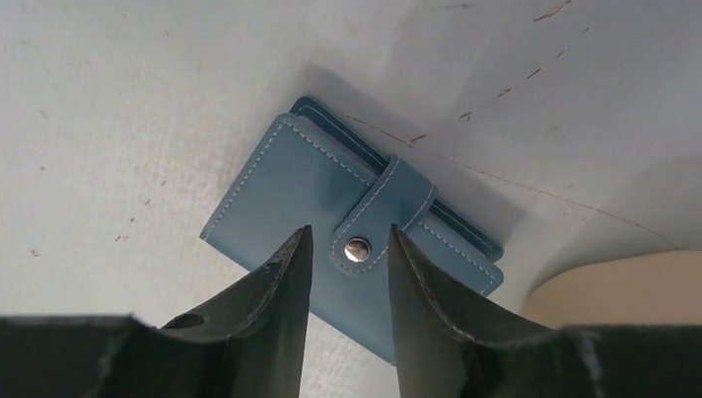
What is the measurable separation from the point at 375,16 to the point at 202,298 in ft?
0.54

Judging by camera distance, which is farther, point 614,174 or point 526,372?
point 614,174

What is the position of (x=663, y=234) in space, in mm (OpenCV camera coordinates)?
(121, 14, 163)

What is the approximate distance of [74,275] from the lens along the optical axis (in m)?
0.23

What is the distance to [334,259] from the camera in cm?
16.3

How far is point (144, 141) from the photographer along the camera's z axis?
0.18 metres

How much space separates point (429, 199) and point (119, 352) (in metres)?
0.13

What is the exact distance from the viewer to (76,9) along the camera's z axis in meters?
0.16

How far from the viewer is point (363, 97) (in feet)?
0.52

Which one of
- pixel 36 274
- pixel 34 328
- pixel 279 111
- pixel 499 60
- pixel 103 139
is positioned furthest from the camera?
pixel 36 274

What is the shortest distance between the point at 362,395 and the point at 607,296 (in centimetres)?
14.5

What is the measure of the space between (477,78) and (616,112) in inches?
1.93

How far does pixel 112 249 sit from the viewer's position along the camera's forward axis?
217mm

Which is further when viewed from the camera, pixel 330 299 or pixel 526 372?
pixel 330 299

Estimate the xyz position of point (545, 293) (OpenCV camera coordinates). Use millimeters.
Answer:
(78, 38, 171)

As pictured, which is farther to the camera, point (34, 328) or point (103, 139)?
point (103, 139)

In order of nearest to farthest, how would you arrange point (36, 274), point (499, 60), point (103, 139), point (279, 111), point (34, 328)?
1. point (34, 328)
2. point (499, 60)
3. point (279, 111)
4. point (103, 139)
5. point (36, 274)

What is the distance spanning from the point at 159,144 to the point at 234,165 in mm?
34

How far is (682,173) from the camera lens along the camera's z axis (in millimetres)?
150

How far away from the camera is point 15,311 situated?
257 millimetres

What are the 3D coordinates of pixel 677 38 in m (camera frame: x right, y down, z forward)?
(0.103, -0.051, 0.130)

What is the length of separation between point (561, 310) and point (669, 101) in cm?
8.1

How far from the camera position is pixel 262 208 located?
0.526ft
